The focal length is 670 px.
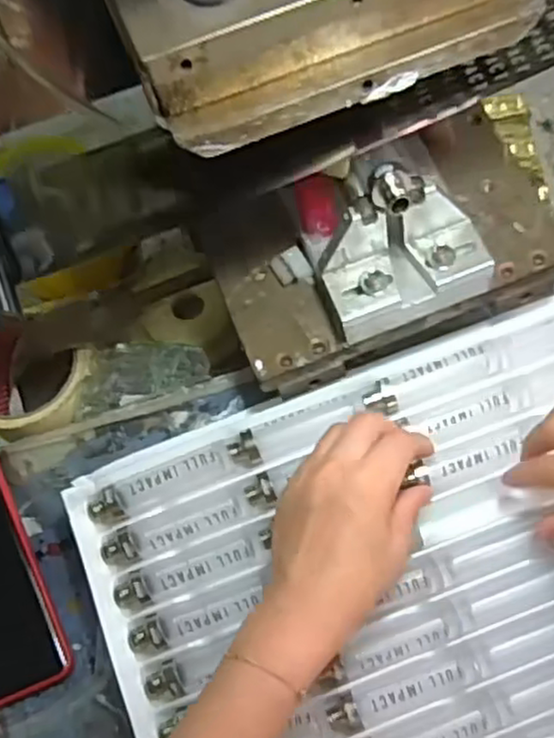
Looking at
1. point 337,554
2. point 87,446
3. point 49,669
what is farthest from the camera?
point 87,446

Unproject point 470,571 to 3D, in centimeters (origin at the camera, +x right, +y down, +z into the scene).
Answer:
(10.6, 11.0, 34.8)

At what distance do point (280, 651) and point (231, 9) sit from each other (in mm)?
256

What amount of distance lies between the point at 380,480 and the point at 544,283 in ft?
0.600

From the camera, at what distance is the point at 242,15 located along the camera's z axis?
30.5 centimetres

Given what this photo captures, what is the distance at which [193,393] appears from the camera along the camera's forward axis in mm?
467

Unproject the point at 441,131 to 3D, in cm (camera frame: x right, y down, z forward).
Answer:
(10.3, -13.9, 44.4)

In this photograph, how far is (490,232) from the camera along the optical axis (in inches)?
16.49

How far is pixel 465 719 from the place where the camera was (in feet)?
1.015

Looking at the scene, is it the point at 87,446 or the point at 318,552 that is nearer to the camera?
the point at 318,552

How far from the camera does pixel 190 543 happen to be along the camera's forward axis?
15.24 inches

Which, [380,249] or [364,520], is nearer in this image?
[364,520]

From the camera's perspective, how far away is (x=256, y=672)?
0.934 ft

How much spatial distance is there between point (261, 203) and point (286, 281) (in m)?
0.048

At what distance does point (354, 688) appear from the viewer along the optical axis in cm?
33.0

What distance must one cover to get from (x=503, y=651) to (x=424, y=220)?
0.793 feet

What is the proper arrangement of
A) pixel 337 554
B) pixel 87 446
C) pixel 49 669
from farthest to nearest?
pixel 87 446 > pixel 49 669 > pixel 337 554

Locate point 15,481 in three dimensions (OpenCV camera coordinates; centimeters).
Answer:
(-16.0, 7.5, 45.8)

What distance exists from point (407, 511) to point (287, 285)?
0.510ft

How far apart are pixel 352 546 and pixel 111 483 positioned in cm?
16.9

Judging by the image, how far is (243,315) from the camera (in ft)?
1.391

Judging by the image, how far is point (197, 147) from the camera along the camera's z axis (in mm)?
329

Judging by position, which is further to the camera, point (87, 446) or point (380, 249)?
point (87, 446)
